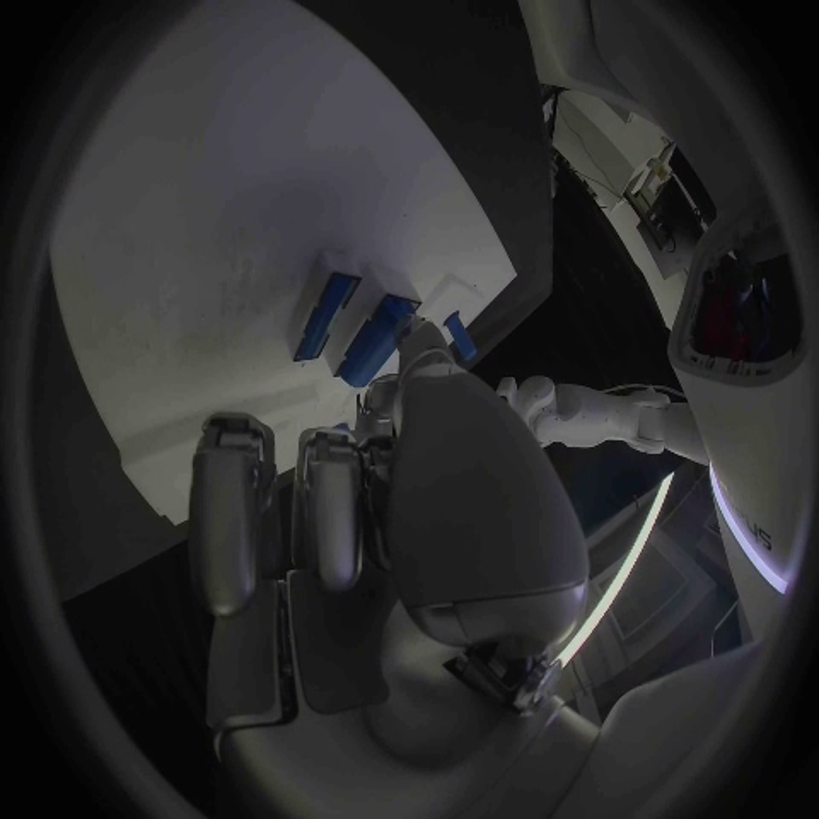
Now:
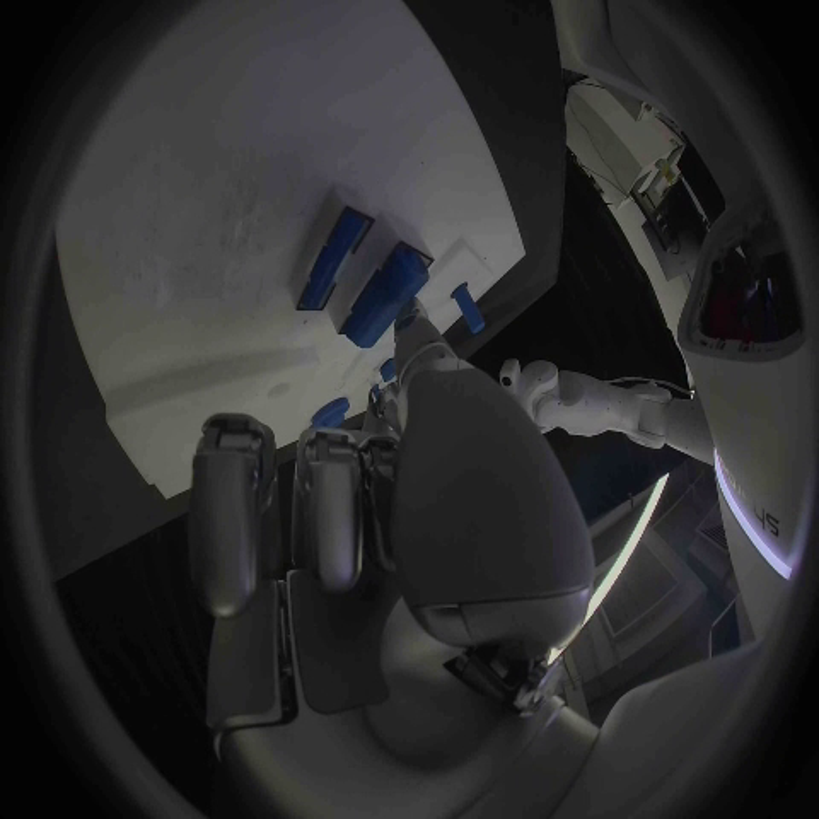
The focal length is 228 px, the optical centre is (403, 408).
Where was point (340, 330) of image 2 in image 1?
[335, 373]
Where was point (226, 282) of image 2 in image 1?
[227, 342]
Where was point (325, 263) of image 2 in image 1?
[317, 321]
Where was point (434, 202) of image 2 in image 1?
[419, 246]
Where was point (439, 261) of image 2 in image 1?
[427, 300]
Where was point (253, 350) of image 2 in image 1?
[256, 395]
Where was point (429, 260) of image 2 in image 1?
[417, 303]
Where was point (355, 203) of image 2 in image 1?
[342, 265]
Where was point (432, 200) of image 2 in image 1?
[417, 245]
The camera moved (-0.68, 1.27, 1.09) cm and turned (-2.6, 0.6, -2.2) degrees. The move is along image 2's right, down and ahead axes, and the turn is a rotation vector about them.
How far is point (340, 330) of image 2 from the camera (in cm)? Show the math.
In image 1: (335, 373)
Lens distortion: too large to triangulate
Estimated depth ≈ 14.3 cm
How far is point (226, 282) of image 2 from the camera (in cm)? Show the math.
In image 1: (227, 342)
Lens distortion: too large to triangulate
Estimated depth ≈ 8.1 cm
